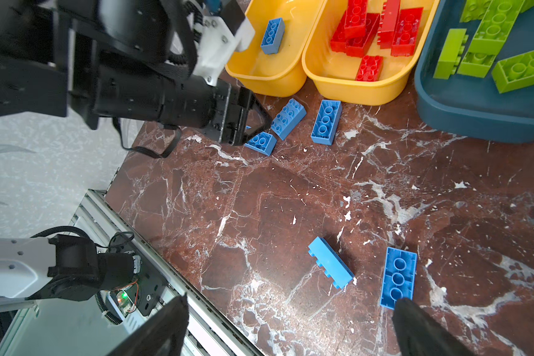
### Someone named the side of the blue brick seen at (329, 260) that the red lego seen at (410, 17) is on and got it right. Which side did they name, right or left?
Right

### If this image were projected onto a thin screen and watched from behind the screen, would the blue brick seen at (329, 260) appear to the right or left of the red lego seen at (410, 17)?
Right

